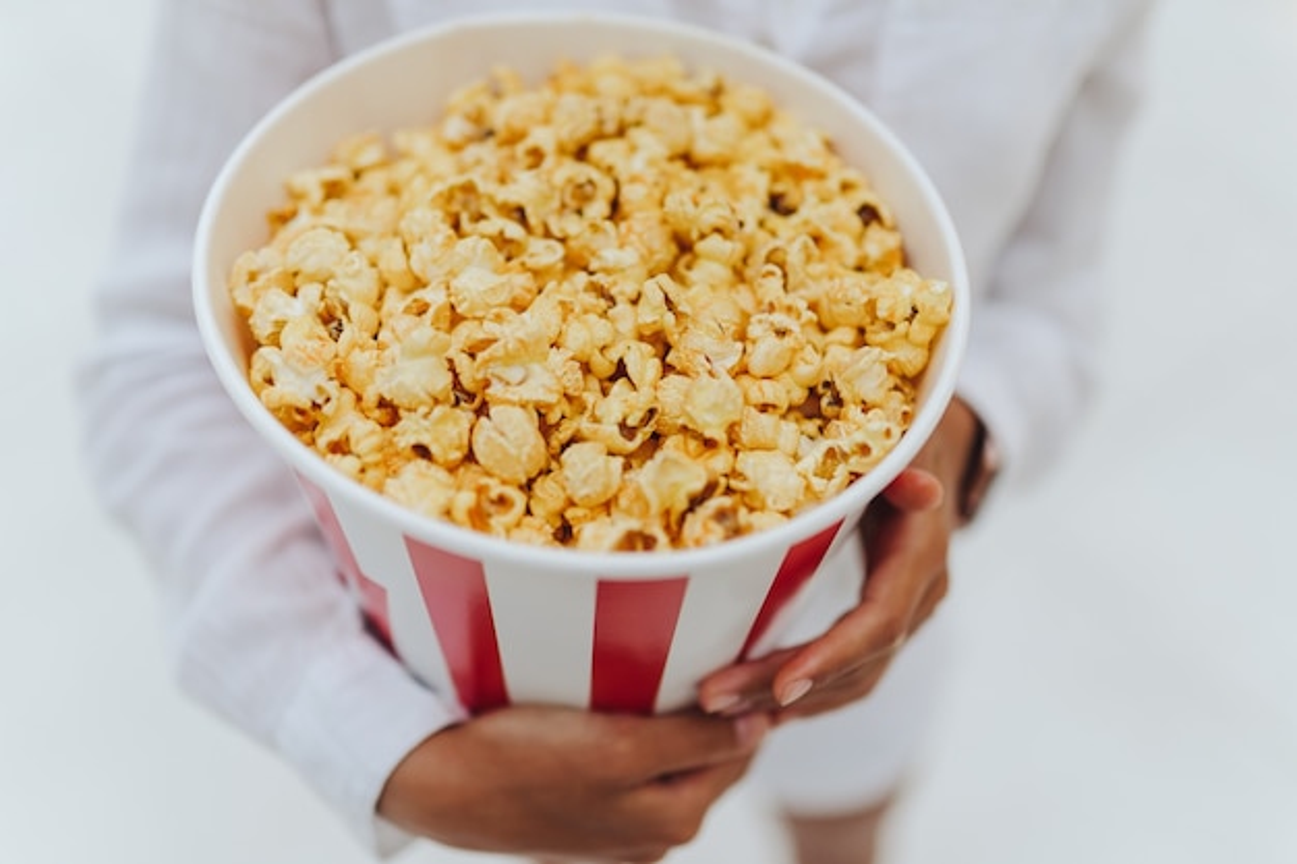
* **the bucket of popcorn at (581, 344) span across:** 20.5 centimeters
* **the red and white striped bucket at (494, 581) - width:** 20.0 centimeters
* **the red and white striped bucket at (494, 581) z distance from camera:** 50.0 centimeters
